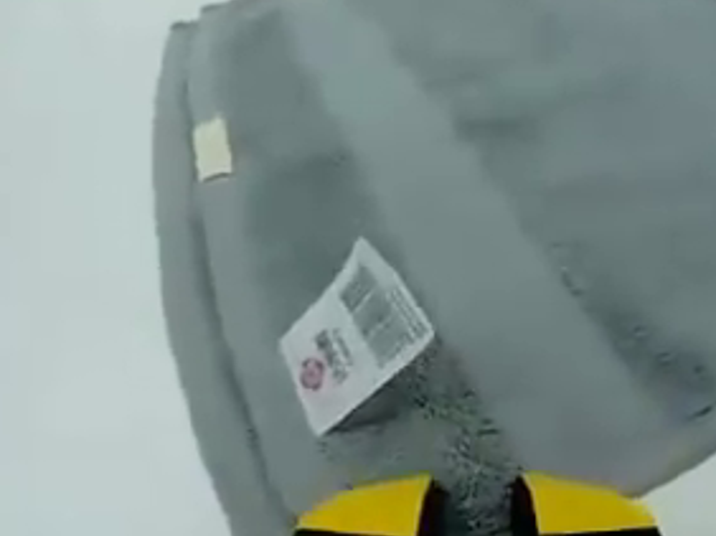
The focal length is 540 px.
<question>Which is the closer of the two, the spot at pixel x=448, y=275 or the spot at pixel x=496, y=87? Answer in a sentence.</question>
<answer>Of the two, the spot at pixel x=448, y=275 and the spot at pixel x=496, y=87, the one nearest the camera is the spot at pixel x=448, y=275.</answer>
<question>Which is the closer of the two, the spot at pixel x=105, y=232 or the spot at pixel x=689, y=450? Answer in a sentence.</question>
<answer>Of the two, the spot at pixel x=105, y=232 and the spot at pixel x=689, y=450, the one nearest the camera is the spot at pixel x=689, y=450.</answer>
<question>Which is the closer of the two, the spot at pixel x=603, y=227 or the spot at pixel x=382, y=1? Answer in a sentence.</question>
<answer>Of the two, the spot at pixel x=603, y=227 and the spot at pixel x=382, y=1, the one nearest the camera is the spot at pixel x=603, y=227.</answer>
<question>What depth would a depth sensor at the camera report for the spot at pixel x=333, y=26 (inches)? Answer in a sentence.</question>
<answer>Looking through the camera, the spot at pixel x=333, y=26 is about 11.6 inches away.</answer>
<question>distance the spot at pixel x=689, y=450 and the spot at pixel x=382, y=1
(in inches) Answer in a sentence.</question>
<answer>The real-world distance between the spot at pixel x=689, y=450 and the spot at pixel x=382, y=1 is approximately 11.8 inches.</answer>
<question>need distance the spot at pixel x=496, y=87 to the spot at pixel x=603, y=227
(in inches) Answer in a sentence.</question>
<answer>The 3D distance between the spot at pixel x=496, y=87 and the spot at pixel x=603, y=227 comes to 3.7 inches.</answer>
